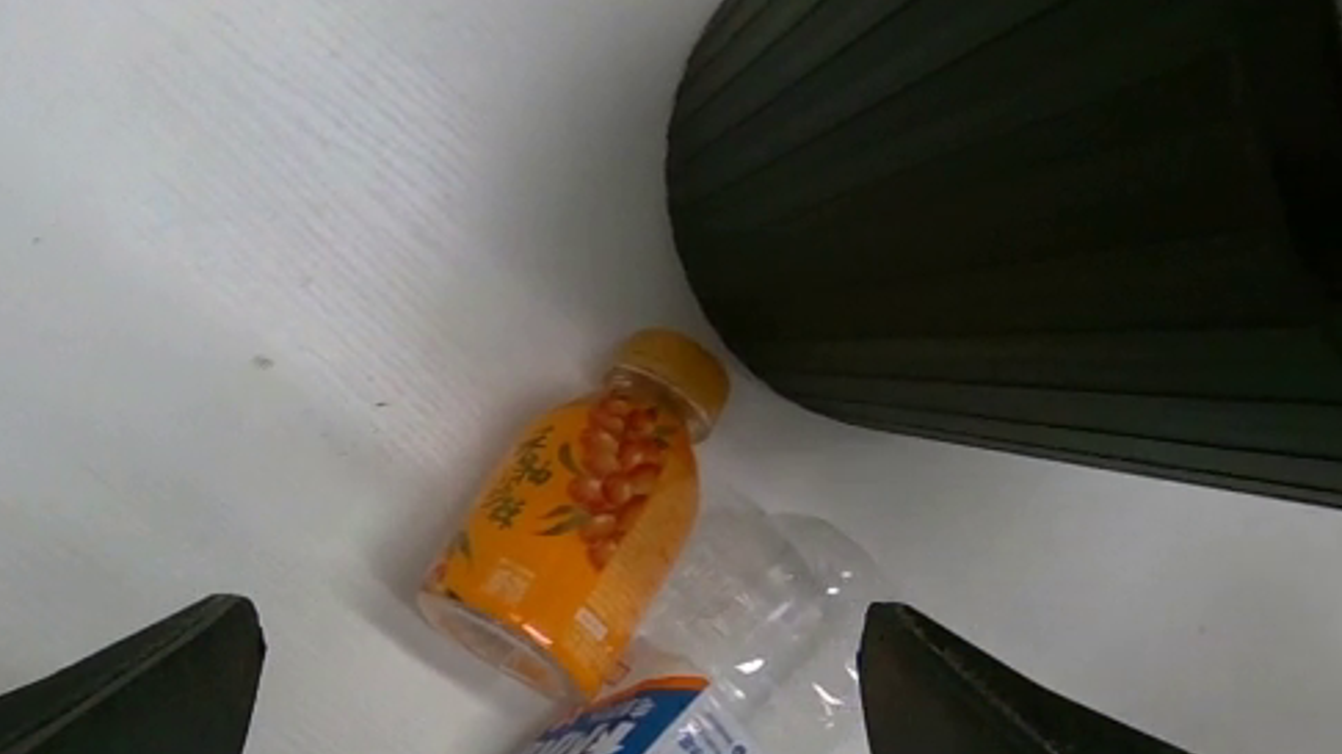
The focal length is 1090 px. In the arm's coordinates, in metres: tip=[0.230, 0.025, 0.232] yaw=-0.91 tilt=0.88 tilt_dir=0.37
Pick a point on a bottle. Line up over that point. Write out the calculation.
Bottle: pixel (548, 575)
Where the gripper would land: (363, 519)
Error right in the picture ~ 0.043 m
Error up in the picture ~ -0.012 m
Picture right, in the arm's axes = (cos(yaw), sin(yaw)) = (cos(-0.91), sin(-0.91)) = (0.614, -0.790)
Picture up, in the arm's axes = (-sin(yaw), cos(yaw)) = (0.790, 0.614)
Move = error right * picture right + error up * picture up = 0.043 * (0.614, -0.790) + (-0.012) * (0.790, 0.614) = (0.017, -0.041) m
Target = tip + move = (0.230, 0.025) + (0.017, -0.041) = (0.247, -0.016) m
Distance to move = sqrt(0.017**2 + (-0.041)**2) = 0.044 m
Already lined up (within 0.02 m)? 0.044 >= 0.02, so no
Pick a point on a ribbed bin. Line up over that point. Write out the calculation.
Ribbed bin: pixel (1045, 172)
Where the gripper would land: (363, 519)
Error right in the picture ~ 0.098 m
Error up in the picture ~ 0.074 m
Picture right, in the arm's axes = (cos(yaw), sin(yaw)) = (cos(-0.91), sin(-0.91)) = (0.614, -0.790)
Picture up, in the arm's axes = (-sin(yaw), cos(yaw)) = (0.790, 0.614)
Move = error right * picture right + error up * picture up = 0.098 * (0.614, -0.790) + 0.074 * (0.790, 0.614) = (0.119, -0.032) m
Target = tip + move = (0.230, 0.025) + (0.119, -0.032) = (0.349, -0.007) m
Distance to move = sqrt(0.119**2 + (-0.032)**2) = 0.123 m
Already lined up (within 0.02 m)? 0.123 >= 0.02, so no
